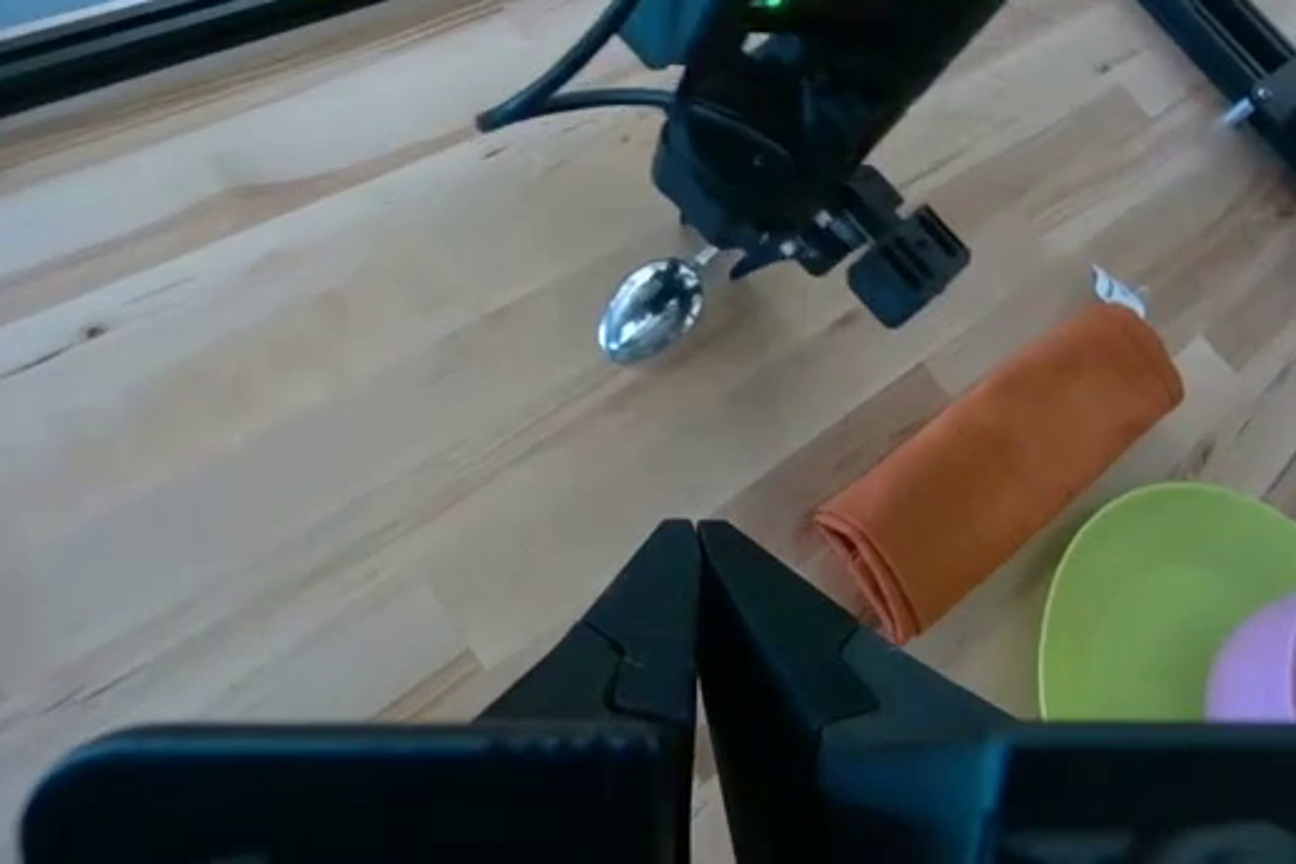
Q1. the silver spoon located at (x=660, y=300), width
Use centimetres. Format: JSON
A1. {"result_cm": 4.0}

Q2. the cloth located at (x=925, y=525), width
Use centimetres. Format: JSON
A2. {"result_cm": 7.4}

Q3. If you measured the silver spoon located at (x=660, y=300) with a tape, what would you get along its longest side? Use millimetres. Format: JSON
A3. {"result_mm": 63}

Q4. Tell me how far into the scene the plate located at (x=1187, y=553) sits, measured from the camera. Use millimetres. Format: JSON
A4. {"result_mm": 439}

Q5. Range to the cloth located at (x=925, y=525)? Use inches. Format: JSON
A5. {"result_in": 14.8}

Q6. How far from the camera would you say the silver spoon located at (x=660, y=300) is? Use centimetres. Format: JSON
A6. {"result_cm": 39.9}

